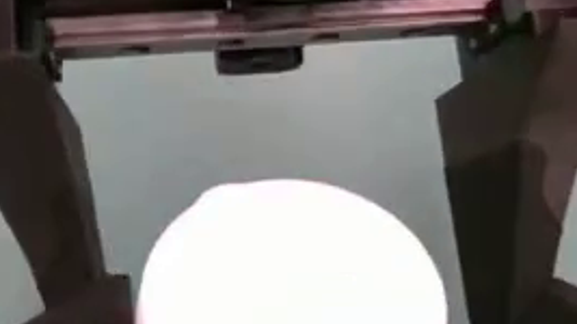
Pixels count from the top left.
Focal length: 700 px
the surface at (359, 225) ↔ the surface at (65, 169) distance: 6 cm.
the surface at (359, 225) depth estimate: 10 cm.
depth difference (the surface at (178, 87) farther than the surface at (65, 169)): 12 cm.
